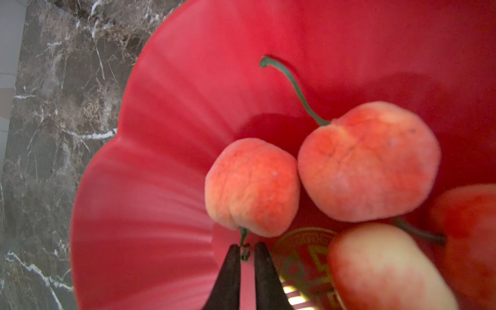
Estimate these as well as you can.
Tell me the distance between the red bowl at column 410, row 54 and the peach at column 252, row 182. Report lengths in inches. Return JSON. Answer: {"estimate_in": 2.5}
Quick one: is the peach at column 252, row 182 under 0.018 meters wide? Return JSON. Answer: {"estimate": false}
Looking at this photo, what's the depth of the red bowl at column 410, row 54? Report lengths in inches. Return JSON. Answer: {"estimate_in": 2.2}
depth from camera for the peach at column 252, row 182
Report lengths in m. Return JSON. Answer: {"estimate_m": 0.064}
